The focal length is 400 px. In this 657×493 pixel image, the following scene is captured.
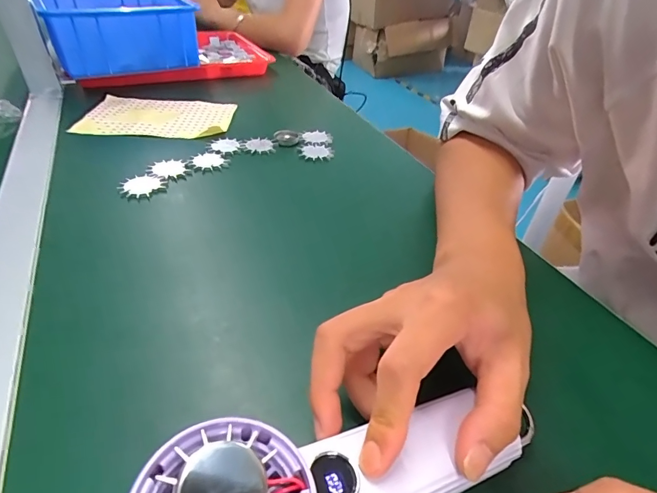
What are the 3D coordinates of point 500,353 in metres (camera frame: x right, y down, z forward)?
(0.088, 0.055, 0.204)

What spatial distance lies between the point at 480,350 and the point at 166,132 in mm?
451

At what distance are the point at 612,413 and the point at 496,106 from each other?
0.805 ft

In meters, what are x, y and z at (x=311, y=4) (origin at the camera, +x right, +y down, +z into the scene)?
(-0.040, -0.550, 0.903)

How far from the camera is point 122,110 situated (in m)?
0.535

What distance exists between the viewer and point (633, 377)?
269 mm

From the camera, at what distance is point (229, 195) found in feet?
1.510

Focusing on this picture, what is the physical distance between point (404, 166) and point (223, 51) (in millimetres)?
465

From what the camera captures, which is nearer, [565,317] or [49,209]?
[565,317]

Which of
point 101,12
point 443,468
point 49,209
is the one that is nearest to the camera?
point 443,468

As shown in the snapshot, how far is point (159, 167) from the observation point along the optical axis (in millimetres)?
419

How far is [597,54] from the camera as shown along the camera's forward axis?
25.7 centimetres

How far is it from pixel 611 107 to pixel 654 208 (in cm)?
7.2

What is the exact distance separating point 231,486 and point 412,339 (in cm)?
9.3

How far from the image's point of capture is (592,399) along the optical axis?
27.1 cm

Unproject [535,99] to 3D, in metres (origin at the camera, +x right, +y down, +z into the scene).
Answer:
(0.163, -0.115, 0.311)

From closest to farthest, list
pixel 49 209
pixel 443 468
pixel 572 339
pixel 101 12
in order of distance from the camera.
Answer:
pixel 443 468 → pixel 572 339 → pixel 49 209 → pixel 101 12

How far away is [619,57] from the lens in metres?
0.236

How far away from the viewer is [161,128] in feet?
1.638

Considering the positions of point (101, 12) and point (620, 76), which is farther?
point (101, 12)

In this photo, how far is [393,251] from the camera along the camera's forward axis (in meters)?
0.954

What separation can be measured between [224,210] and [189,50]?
358 millimetres

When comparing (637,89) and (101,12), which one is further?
(101,12)
